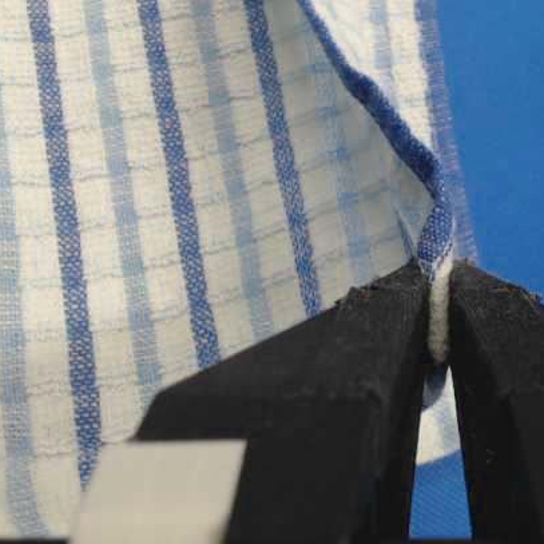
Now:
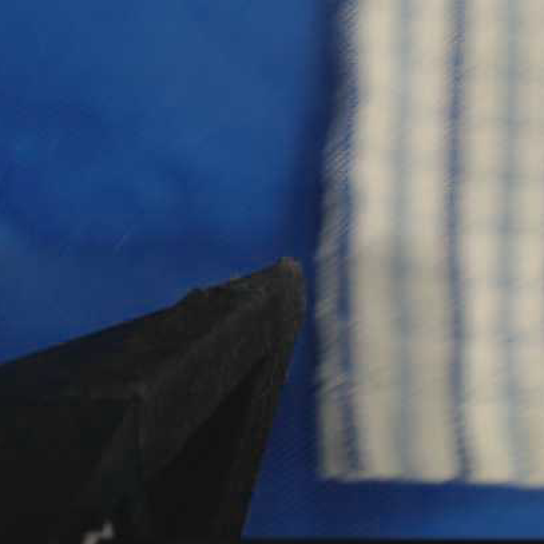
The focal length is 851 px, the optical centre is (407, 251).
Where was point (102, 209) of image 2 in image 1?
out of view
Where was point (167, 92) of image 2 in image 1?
out of view
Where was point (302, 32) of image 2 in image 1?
out of view
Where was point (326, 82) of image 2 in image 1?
out of view
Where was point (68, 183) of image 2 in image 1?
out of view
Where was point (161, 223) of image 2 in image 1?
out of view
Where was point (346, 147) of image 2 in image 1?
out of view
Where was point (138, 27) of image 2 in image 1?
out of view
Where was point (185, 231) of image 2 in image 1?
out of view
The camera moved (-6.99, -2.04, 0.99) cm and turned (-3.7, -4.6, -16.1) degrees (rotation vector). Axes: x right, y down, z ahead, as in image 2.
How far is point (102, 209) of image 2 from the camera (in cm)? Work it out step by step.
Match in image 1: out of view, so can't triangulate
Depth ≈ 19.5 cm
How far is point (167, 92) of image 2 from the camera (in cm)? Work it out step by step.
Match in image 1: out of view, so can't triangulate
Depth ≈ 20.1 cm
